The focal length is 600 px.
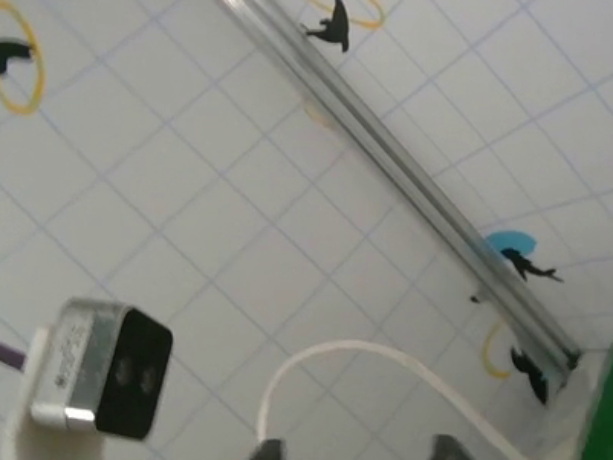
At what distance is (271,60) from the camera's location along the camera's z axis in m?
0.690

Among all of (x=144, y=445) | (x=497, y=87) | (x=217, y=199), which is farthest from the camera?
(x=217, y=199)

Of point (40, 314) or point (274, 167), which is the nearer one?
point (40, 314)

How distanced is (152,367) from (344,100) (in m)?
0.518

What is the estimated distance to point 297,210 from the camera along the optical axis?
67.2cm

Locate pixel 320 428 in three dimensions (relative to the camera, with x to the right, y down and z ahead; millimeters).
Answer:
(15, 214, 636)

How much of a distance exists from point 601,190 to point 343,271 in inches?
11.17

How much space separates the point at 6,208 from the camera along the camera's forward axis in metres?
0.572

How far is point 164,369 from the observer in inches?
8.78

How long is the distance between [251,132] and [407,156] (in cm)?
18.1

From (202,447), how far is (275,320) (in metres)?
0.146

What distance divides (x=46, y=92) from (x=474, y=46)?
409mm

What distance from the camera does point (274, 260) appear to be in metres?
0.652

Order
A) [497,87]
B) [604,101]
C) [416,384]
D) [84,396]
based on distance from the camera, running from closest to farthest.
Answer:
1. [84,396]
2. [604,101]
3. [497,87]
4. [416,384]

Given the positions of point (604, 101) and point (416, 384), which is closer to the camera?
point (604, 101)

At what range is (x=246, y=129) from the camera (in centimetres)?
66.8

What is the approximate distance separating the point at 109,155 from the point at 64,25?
0.138 m

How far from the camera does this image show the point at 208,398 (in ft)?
1.977

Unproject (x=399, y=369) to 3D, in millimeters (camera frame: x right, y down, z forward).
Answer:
(108, 161, 680)

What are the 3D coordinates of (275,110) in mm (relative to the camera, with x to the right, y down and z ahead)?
(-33, -134, 684)

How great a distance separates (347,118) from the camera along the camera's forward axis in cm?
68.6

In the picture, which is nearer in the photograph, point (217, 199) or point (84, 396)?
point (84, 396)

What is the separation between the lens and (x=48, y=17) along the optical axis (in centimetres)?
61.5
